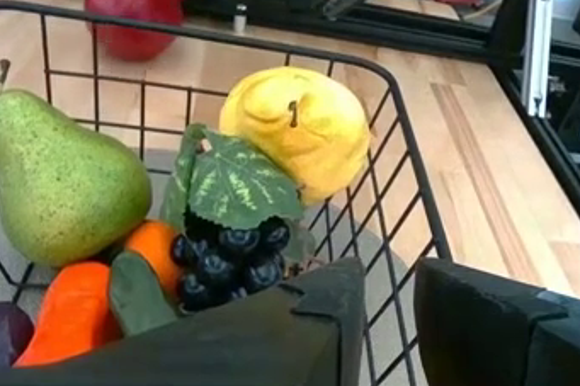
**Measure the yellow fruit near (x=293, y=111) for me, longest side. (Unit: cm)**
approximately 7.4 cm

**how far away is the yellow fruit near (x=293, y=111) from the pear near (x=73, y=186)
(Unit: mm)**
approximately 105 mm

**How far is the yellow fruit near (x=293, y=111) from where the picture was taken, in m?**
approximately 0.258 m

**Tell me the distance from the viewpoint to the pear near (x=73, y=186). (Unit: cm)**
approximately 24.9 cm

